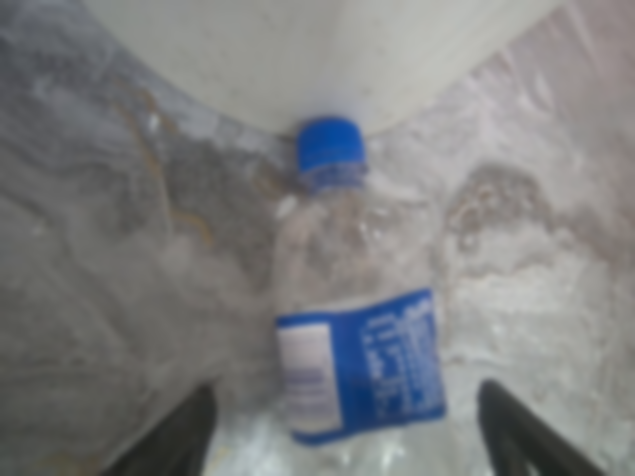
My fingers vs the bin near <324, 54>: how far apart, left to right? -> left 0.5 centimeters
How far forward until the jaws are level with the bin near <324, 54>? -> about 3.3 centimeters
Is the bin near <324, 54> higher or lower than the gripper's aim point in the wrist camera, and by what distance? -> up 10.0 centimeters
